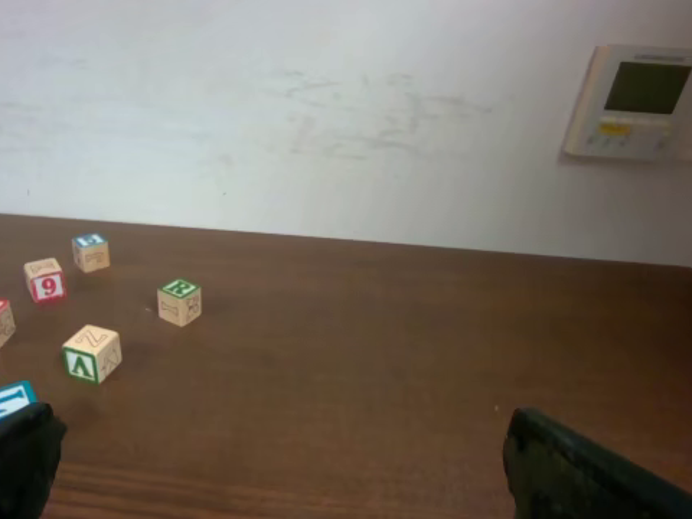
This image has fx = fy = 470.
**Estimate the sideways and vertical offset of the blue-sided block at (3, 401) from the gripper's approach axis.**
Left: 178 mm; down: 136 mm

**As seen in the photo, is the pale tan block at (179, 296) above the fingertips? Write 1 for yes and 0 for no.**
1

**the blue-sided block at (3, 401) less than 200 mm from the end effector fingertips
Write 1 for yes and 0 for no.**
0

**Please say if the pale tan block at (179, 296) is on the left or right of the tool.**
Left

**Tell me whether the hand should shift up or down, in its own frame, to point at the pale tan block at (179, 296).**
Down

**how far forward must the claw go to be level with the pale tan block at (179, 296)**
About 301 mm

